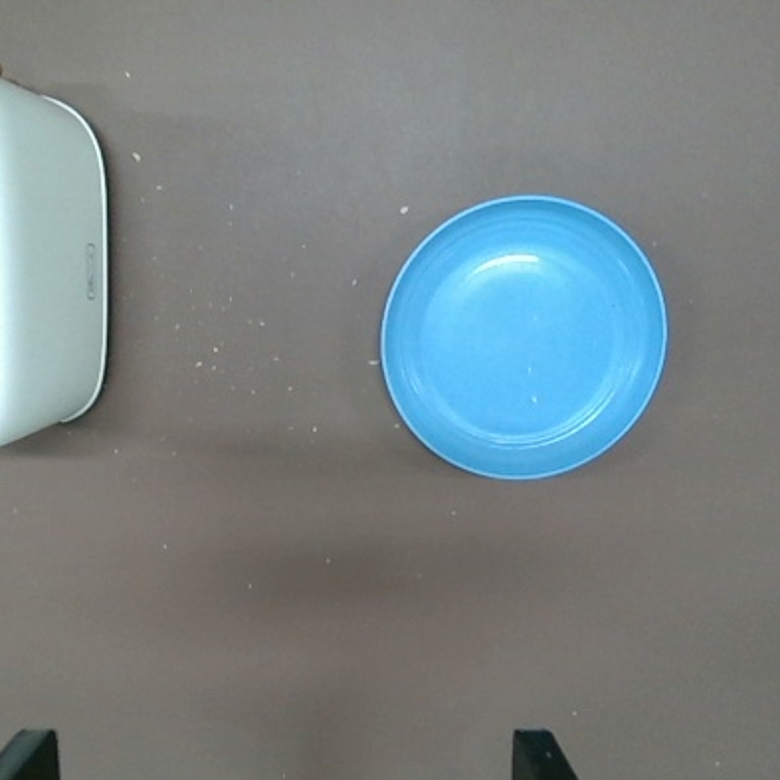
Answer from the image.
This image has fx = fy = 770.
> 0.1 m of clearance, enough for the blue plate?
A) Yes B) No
B) No
